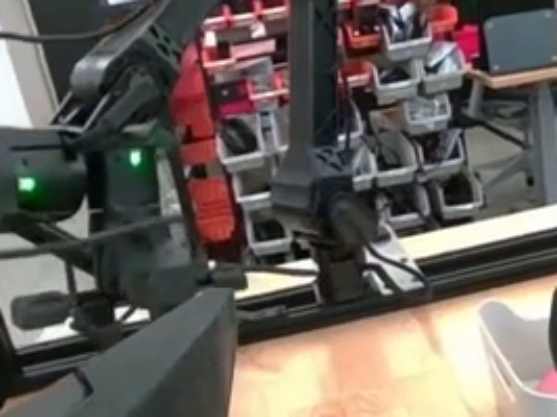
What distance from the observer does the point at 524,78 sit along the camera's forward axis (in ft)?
7.099

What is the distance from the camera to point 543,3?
7.034 ft

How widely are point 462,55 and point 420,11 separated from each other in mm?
223

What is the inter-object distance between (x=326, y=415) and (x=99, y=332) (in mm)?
197

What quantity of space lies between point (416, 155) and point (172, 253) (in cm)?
190.8

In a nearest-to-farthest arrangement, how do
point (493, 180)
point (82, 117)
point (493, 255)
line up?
point (82, 117), point (493, 255), point (493, 180)

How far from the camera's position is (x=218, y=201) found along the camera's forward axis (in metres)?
2.826

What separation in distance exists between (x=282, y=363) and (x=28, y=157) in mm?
306

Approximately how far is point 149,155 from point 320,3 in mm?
234

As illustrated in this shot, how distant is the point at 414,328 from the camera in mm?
661

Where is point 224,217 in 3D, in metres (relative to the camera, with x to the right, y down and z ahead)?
(-0.221, 0.038, 2.835)

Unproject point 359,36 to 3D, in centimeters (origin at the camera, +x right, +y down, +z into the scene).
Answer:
(27.5, -57.7, 222.5)

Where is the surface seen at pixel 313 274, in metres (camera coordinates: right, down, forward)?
(0.042, 0.075, 0.768)

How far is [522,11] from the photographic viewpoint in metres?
2.157

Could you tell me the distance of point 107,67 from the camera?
0.519 metres

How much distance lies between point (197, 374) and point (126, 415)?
1.9cm

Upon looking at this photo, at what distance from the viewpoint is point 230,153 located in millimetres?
2384

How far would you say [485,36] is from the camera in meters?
2.192

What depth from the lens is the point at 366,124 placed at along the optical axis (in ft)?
7.750

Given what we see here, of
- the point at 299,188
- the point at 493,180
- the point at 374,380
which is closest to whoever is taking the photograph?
the point at 374,380

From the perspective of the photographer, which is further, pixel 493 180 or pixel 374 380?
pixel 493 180

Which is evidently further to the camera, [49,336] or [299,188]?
[49,336]

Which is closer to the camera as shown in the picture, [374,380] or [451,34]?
[374,380]
